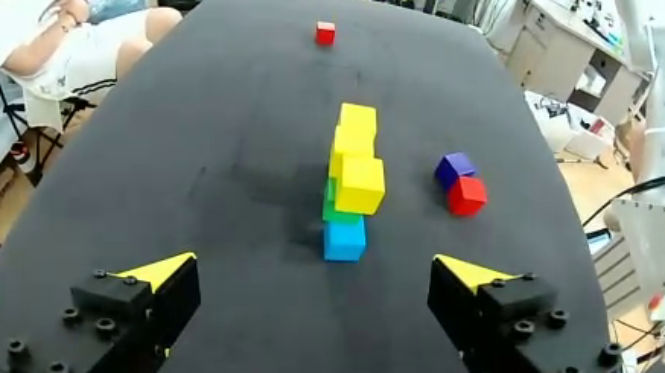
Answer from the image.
[request] Would the yellow cube located at (361, 192) be too wide to fit between fingers spread 0.019 m apart?
A) No
B) Yes
[reply] B
[request] Direction in the image for moving the purple cube located at (455, 165) to the blue cube located at (344, 235)? Pick up or down.
A) up
B) down
[reply] B
[request] Holding the camera still, in which sideways direction must the red cube located at (469, 195) be moved to be centred in the image?
A) right
B) left
[reply] B
[request] Tell me whether the purple cube located at (455, 165) has to head closer to the camera or farther from the camera to reach the yellow cube located at (361, 192).
A) closer
B) farther
[reply] A
[request] left or right: which way does the red cube located at (469, 195) go to reach the blue cube located at (344, 235)?
A) right
B) left
[reply] B
[request] Moving the purple cube located at (455, 165) toward the blue cube located at (344, 235): is that a move to the left or to the right in this view?
A) right
B) left
[reply] B
[request] Along the horizontal axis of the image, is the yellow cube located at (361, 192) left or right of the red cube located at (469, 195)?
A) left
B) right
[reply] A
